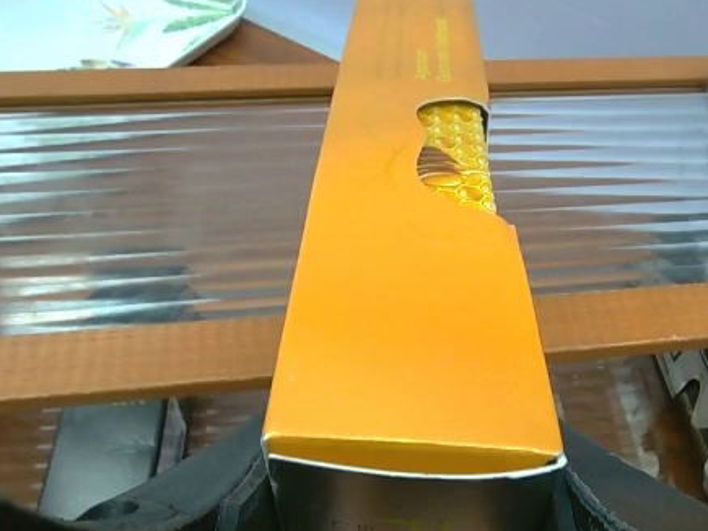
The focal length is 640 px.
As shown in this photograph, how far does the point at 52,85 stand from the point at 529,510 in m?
0.239

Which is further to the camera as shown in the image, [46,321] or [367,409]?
[46,321]

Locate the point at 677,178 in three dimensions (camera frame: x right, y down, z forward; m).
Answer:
(0.123, -0.033, 0.235)

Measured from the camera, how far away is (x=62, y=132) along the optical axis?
0.243 meters

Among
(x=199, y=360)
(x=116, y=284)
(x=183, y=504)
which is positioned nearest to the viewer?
(x=183, y=504)

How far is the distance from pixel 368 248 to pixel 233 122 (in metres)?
0.144

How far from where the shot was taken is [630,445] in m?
0.315

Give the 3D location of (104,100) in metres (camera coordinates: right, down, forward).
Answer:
(-0.093, -0.061, 0.254)

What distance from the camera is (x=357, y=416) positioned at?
0.092 m

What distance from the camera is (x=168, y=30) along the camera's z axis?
0.557 meters

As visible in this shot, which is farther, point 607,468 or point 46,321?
point 46,321

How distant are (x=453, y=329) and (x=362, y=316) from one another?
1.5 centimetres

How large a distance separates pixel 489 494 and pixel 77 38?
558 mm

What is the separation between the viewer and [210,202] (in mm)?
224

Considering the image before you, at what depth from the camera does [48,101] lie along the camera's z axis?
0.832ft

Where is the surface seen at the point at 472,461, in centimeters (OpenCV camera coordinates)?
(1.7, 2.8, 8.8)

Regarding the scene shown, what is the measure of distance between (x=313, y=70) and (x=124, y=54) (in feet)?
1.082

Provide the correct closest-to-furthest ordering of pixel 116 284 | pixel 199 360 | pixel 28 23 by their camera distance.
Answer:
pixel 199 360 → pixel 116 284 → pixel 28 23

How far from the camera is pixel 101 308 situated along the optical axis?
0.194 meters

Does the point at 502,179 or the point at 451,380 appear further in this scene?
the point at 502,179

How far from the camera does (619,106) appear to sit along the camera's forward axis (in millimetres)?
261

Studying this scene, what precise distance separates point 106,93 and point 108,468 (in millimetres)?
141

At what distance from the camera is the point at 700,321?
0.614ft
